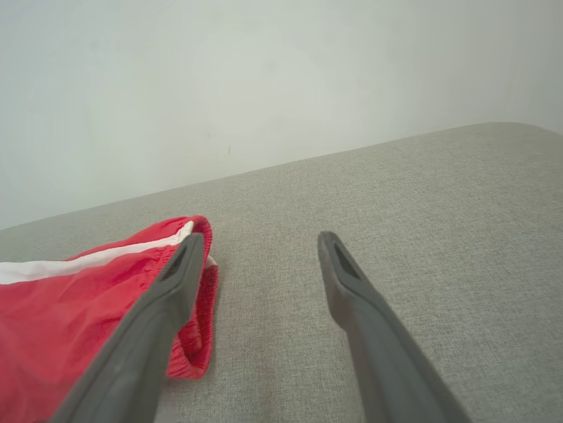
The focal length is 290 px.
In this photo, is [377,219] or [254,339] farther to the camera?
[377,219]

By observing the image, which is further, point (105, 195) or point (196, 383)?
point (105, 195)

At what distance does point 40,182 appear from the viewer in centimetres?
66.1

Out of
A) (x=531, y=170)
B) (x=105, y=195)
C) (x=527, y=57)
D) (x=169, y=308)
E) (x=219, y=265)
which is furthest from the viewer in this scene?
(x=105, y=195)

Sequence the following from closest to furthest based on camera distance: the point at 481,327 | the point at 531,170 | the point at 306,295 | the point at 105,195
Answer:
the point at 481,327, the point at 306,295, the point at 531,170, the point at 105,195

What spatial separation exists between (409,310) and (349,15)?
0.527 meters

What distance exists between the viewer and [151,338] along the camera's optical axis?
0.067 meters

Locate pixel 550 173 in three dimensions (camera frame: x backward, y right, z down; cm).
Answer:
(-28.8, 26.9, -3.8)

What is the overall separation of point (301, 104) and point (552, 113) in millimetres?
510

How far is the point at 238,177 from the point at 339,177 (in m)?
0.164

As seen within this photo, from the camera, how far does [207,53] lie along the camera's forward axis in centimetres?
54.7

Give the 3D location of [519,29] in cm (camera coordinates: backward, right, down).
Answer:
(-52.6, 42.5, -32.4)

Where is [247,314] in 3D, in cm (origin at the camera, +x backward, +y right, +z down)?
(-20.6, -2.5, 7.6)

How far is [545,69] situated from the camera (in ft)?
1.817

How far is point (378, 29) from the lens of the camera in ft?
1.741

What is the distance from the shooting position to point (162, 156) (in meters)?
0.634

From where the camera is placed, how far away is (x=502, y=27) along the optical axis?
52.6cm

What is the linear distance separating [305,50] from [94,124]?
1.497 feet

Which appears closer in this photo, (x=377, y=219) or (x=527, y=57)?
(x=377, y=219)

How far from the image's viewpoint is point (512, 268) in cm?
19.6

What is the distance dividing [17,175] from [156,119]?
39.0 centimetres

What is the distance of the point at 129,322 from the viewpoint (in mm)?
69

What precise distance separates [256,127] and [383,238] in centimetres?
43.3
